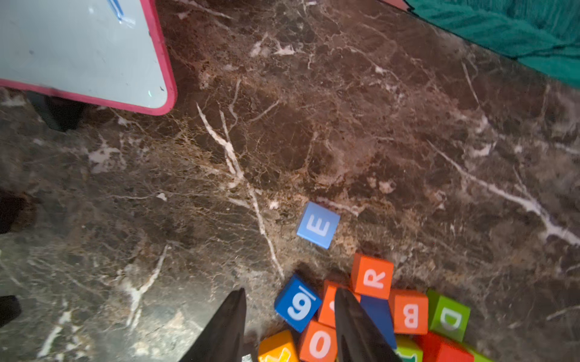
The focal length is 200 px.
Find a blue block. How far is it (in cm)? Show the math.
Position in the image: (319, 223)
Edges: (302, 218), (335, 232)
Size in pixels = √((335 − 302)² + (232 − 218)²) = 36 px
Real size ≈ 3.1 cm
Depth = focal length × real size / size in pixels = 200 × 3.1 / 36 = 17.2 cm
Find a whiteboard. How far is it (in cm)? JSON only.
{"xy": [81, 50], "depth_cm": 13.9}
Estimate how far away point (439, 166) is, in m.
0.20
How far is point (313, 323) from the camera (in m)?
0.17
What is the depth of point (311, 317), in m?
0.17
